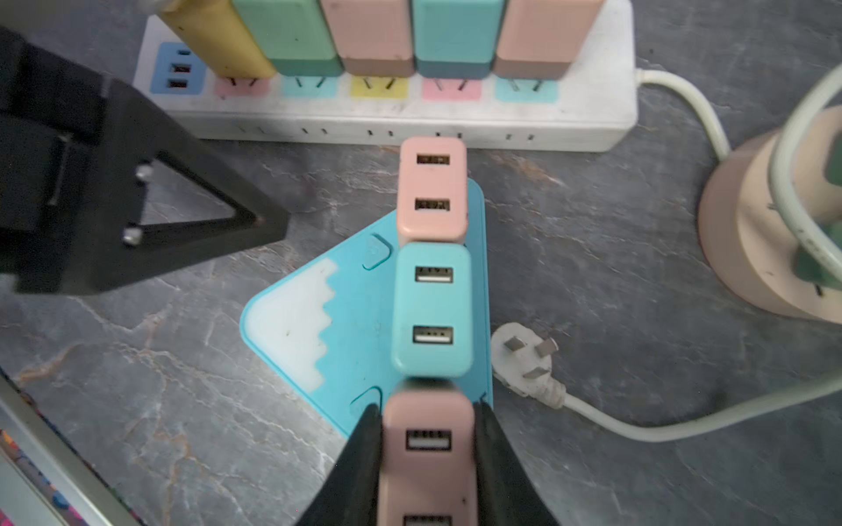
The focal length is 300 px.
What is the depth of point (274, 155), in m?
0.203
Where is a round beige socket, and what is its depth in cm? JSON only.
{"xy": [750, 245], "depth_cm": 14.8}
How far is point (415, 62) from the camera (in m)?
0.166
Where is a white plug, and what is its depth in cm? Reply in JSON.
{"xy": [522, 351], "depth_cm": 17.2}
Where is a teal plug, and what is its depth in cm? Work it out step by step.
Pixel: (431, 318)
Endpoints: (394, 310), (472, 310)
Size in pixels = 472 − 394 = 78 px
Actual size ≈ 2.5 cm
Depth = focal length × actual size / size in pixels = 300 × 2.5 / 78 = 9.6 cm
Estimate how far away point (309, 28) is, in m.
0.148
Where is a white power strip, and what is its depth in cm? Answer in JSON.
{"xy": [577, 114], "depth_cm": 16.4}
